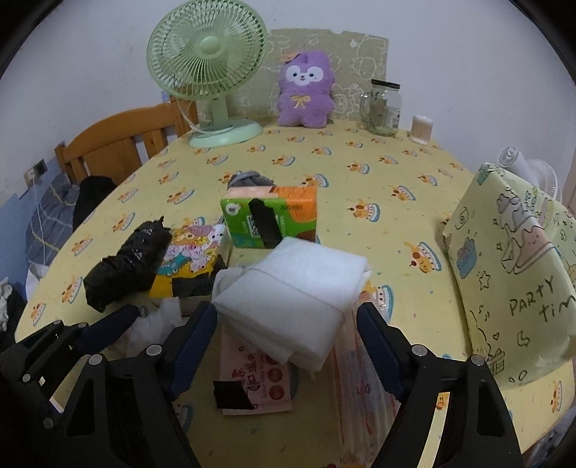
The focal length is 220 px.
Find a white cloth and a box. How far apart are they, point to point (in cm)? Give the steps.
White cloth: pixel (284, 304), depth ≈ 11.2 cm
Box: pixel (259, 215), depth ≈ 16.1 cm
Difference in the image plane ≈ 5.6 cm
Depth difference = 16.1 - 11.2 = 4.9 cm
Distance = √(difference in the image plane² + depth difference²) = √(5.6² + 4.9²) = 7.4 cm
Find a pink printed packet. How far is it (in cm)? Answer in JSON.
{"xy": [265, 379], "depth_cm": 11.0}
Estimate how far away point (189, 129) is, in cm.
57.5
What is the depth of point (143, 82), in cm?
46.5
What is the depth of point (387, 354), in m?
0.07
